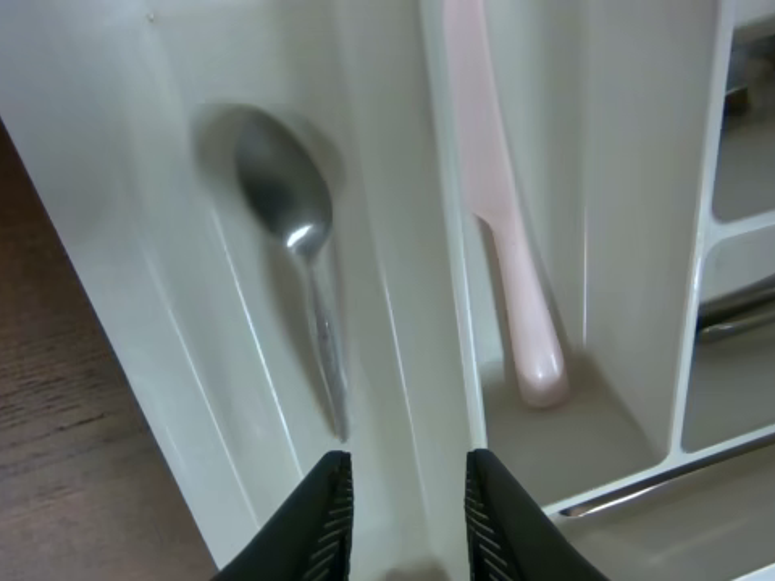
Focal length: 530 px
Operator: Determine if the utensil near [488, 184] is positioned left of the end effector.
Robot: No
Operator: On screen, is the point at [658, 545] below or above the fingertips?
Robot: Below
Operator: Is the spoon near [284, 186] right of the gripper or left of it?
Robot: Left
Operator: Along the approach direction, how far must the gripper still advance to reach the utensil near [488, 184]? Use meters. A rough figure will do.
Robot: 0.11 m
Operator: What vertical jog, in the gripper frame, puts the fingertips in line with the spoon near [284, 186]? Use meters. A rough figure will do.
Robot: 0.03 m up
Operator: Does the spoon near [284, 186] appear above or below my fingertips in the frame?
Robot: Above
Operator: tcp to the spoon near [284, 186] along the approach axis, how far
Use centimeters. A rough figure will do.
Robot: 9 cm
